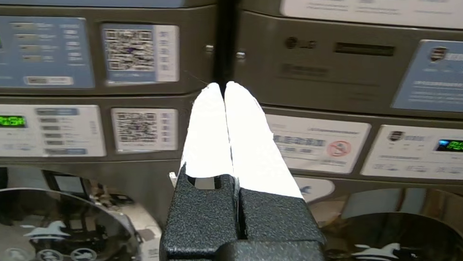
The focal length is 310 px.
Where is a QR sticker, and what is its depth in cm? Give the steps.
Location: (145, 126)
Opposite edges: (114, 129), (176, 129)
Apparent size = 176 − 114 = 62 px
Real size ≈ 9.9 cm
Depth = focal length × real size / apparent size = 310 × 9.9 / 62 = 49.5 cm
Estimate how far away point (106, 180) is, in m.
0.555
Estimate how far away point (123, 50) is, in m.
0.421
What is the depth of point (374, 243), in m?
0.623
